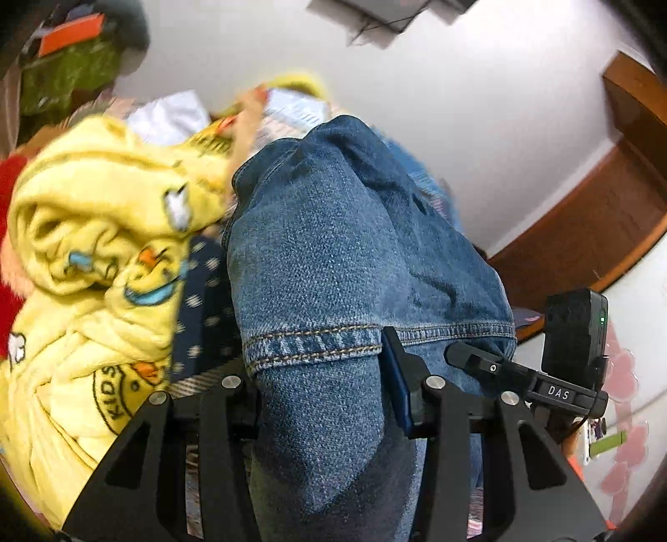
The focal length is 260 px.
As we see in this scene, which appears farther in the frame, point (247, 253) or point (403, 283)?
point (403, 283)

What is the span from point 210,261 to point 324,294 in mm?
184

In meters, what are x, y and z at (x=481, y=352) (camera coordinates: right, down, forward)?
(0.114, 0.064, 0.166)

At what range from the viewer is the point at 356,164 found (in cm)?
16.0

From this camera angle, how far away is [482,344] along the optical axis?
0.174 metres

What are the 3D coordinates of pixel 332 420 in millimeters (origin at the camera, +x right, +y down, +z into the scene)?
(-1, 54, 80)

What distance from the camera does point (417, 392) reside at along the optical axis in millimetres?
77

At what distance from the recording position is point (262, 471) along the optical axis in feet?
0.244

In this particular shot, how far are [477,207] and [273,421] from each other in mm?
2122

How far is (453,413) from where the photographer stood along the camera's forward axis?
6.2 centimetres

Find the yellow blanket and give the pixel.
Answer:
[96,234]

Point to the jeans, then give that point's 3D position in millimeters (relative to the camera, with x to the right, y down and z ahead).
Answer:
(334, 234), at (0, -16, 115)

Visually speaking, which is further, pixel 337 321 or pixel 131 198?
pixel 131 198

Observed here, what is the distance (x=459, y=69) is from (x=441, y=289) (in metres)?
1.385

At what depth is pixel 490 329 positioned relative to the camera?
6.95 inches

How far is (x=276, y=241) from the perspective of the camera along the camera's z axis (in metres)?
0.112

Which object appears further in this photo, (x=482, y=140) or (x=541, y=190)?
(x=541, y=190)

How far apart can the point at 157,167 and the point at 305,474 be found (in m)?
0.306

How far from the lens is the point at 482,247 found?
7.288 feet
